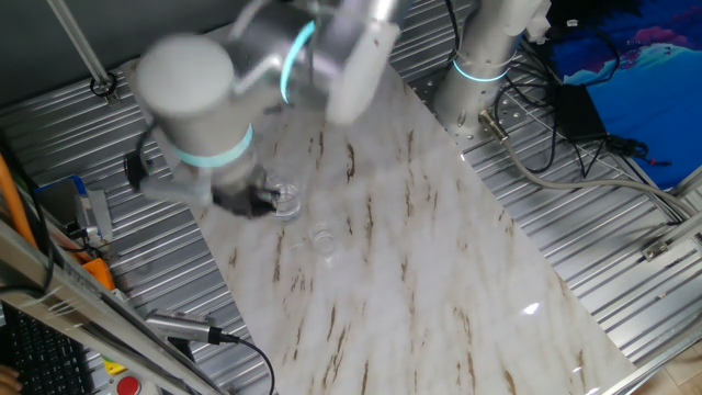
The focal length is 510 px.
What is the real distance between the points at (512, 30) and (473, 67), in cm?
11.9
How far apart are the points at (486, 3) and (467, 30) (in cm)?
8.5
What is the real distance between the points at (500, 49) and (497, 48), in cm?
0.9
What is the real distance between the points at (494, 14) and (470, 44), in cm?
9.5
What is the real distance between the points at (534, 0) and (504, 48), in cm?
11.4
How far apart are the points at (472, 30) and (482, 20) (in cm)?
3.5
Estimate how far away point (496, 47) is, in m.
0.997
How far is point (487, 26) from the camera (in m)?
0.963
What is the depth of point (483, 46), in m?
1.002
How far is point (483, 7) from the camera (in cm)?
94.2
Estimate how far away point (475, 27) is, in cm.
98.6
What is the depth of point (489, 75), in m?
1.068
